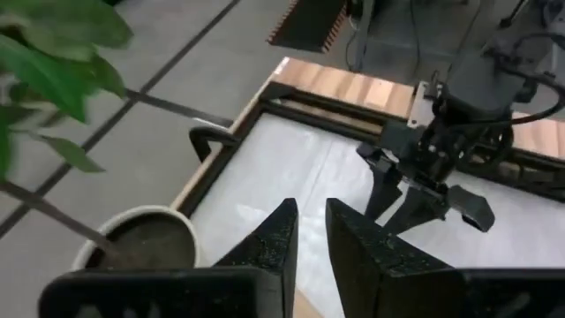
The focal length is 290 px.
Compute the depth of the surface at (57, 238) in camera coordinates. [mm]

Somewhere near 1330 mm.

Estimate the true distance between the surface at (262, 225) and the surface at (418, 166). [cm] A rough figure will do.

I'd say 29 cm.

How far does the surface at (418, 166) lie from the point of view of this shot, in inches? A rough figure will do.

The surface at (418, 166) sits about 13 in away.

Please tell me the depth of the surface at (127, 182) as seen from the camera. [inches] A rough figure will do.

Somewhere near 58 in.

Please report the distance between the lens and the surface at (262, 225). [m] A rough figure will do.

Roughly 0.08 m.

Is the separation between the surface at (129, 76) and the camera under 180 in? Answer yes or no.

Yes.

